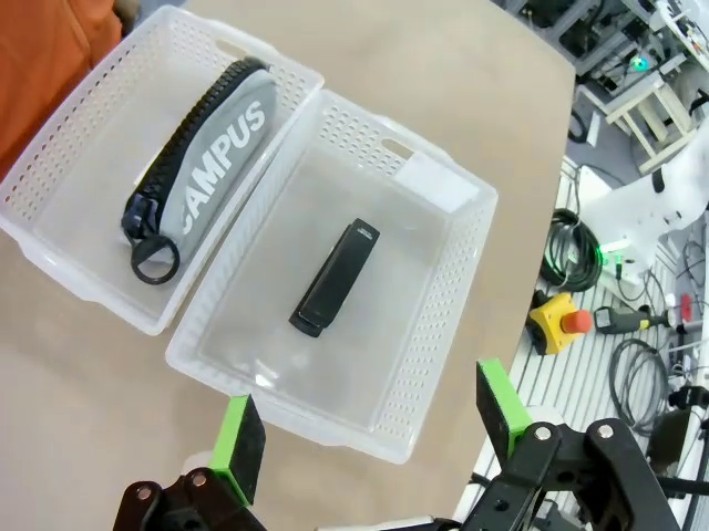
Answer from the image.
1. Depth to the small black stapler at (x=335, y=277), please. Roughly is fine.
355 millimetres.
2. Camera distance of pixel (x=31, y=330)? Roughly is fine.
300 millimetres.
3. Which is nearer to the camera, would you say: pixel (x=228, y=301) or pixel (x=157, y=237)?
Pixel (x=157, y=237).
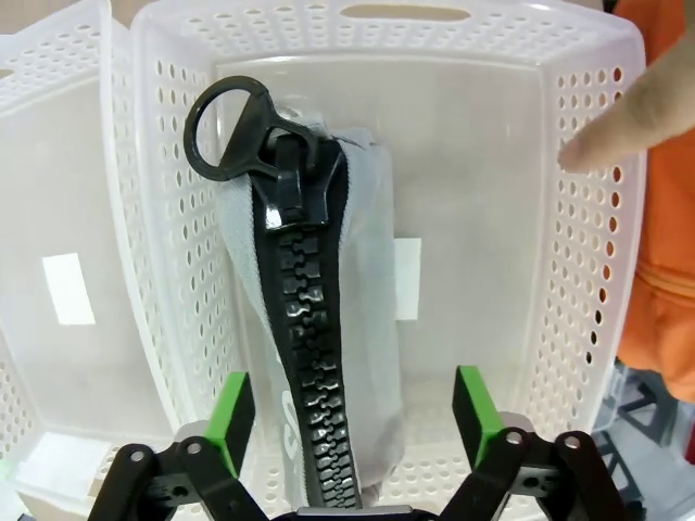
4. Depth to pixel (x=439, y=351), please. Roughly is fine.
239 millimetres.
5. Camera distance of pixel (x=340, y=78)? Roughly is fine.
190 millimetres.
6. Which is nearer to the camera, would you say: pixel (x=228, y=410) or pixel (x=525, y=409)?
Pixel (x=228, y=410).
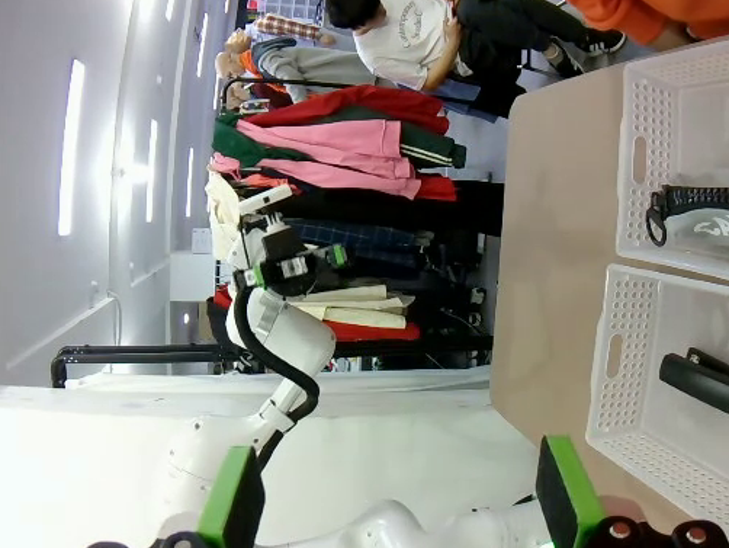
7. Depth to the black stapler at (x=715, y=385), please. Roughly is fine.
404 millimetres.
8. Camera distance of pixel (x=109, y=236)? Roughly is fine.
3713 millimetres.
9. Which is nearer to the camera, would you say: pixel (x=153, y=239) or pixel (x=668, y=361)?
Pixel (x=668, y=361).
